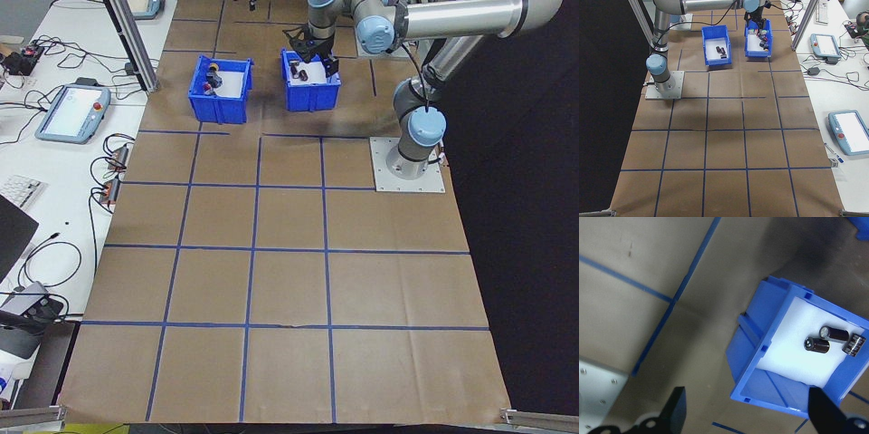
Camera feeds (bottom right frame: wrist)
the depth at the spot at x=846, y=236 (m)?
0.405 metres, roughly.
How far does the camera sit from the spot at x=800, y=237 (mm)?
I'd estimate 395 millimetres.
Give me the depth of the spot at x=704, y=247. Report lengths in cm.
Depth: 36.4 centimetres.
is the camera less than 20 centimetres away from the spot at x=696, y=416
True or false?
false
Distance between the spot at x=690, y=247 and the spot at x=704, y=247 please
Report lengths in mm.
They're about 24 millimetres apart.
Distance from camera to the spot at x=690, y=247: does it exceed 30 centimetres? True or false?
true
